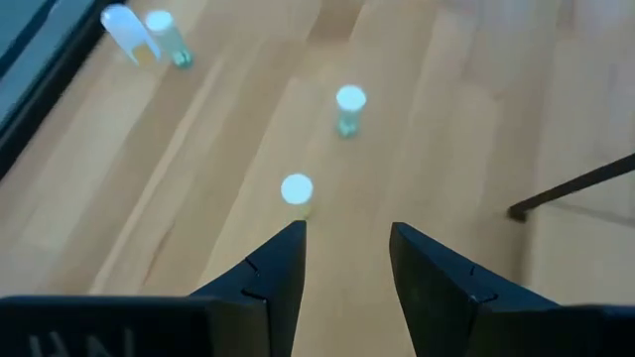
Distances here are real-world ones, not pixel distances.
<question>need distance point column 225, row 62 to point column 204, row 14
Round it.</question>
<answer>About 0.08m.</answer>
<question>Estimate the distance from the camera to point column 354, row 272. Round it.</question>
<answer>About 0.30m.</answer>
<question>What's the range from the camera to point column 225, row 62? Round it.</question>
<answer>About 0.38m.</answer>
